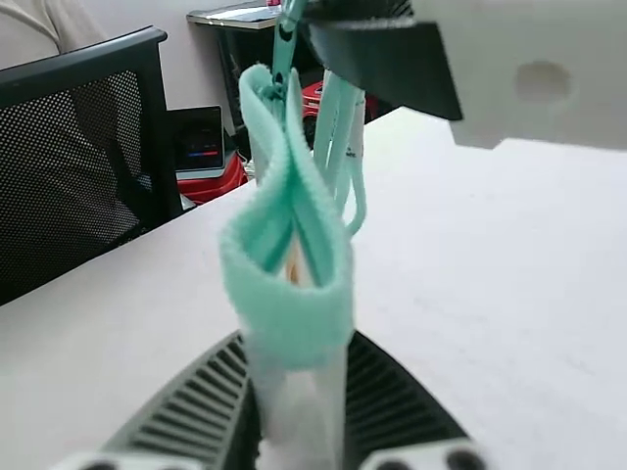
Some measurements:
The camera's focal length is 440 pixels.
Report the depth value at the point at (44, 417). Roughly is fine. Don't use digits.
two hundred ninety-two millimetres

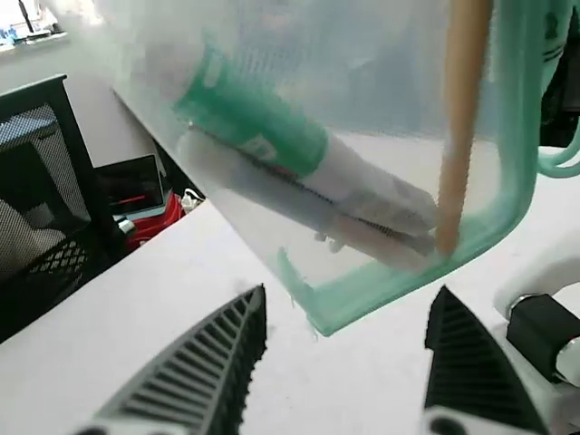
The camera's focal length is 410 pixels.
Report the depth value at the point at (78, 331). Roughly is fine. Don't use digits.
five hundred three millimetres

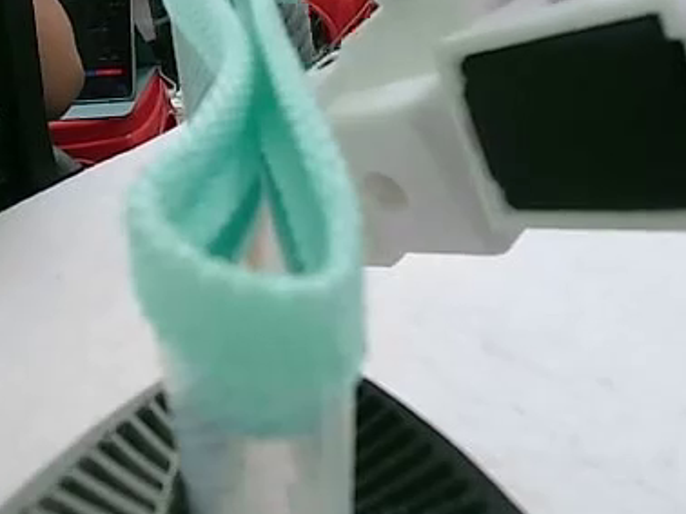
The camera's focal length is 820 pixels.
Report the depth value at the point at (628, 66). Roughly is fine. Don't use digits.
one hundred twelve millimetres

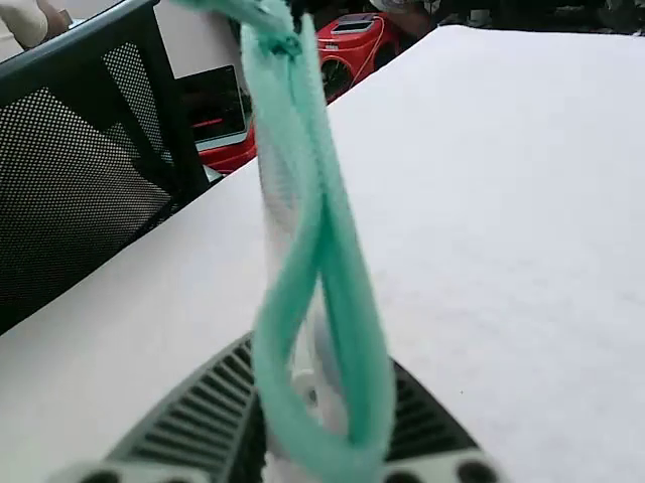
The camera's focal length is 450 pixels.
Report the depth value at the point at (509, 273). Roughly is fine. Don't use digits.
three hundred eighteen millimetres

